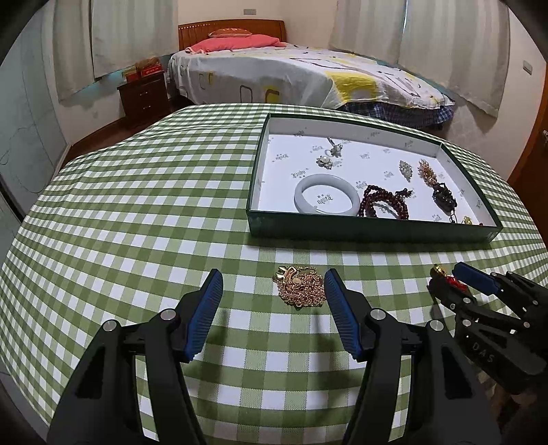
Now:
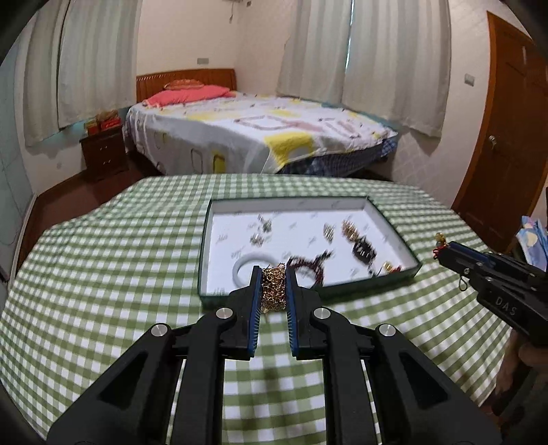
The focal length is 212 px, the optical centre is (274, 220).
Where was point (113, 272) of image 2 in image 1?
[135, 191]
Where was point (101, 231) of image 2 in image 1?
[129, 153]
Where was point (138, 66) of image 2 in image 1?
[179, 14]
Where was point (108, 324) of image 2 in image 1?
[114, 254]
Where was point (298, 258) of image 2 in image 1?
[378, 189]
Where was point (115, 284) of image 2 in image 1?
[134, 204]
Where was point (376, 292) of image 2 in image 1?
[458, 249]
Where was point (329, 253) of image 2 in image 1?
[409, 192]
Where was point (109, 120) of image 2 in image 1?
[149, 67]
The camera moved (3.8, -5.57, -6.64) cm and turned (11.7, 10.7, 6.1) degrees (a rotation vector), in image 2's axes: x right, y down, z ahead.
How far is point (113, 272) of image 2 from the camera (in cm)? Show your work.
Same point in image 1: (135, 191)
Lens distortion: too large to triangulate
Depth ~ 25.6 cm
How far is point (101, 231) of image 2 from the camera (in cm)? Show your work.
Same point in image 1: (129, 153)
Lens distortion: too large to triangulate
Depth ~ 32.3 cm
